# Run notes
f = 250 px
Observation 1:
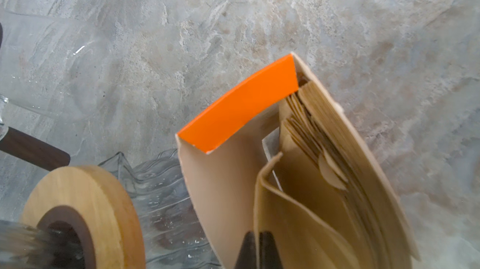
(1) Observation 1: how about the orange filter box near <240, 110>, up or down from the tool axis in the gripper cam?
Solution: Go up to aim at the orange filter box near <240, 110>.
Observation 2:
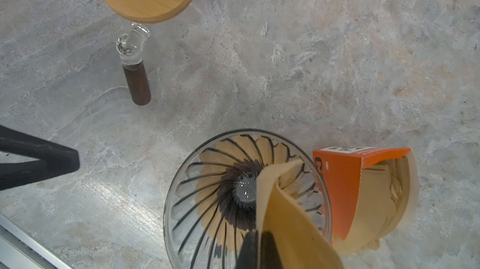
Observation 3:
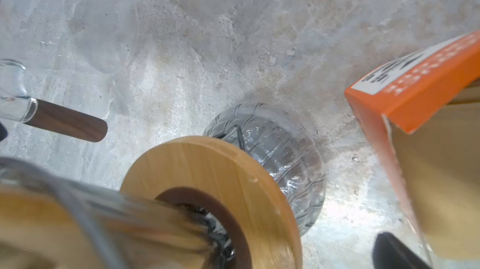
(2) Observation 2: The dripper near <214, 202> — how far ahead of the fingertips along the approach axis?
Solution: Roughly 96 mm.
